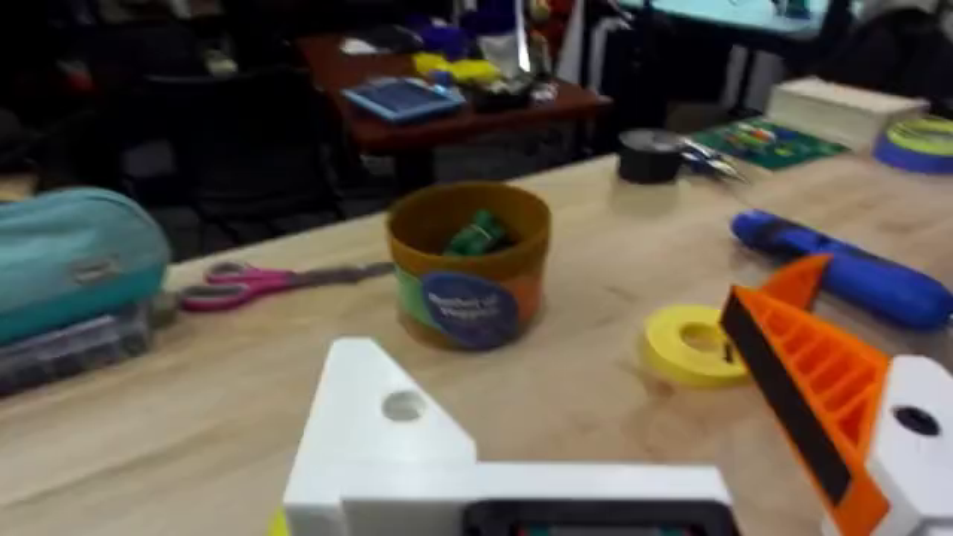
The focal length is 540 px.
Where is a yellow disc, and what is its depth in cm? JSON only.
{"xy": [690, 355], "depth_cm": 41.5}
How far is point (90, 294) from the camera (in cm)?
44.5
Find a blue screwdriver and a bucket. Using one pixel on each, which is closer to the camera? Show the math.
Blue screwdriver: at (885, 288), depth ≈ 44.9 cm
Bucket: at (468, 297), depth ≈ 40.6 cm
Compare the depths: 40.6 < 44.9
Closer to the camera: bucket
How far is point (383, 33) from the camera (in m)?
2.523
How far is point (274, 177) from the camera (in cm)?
182.5
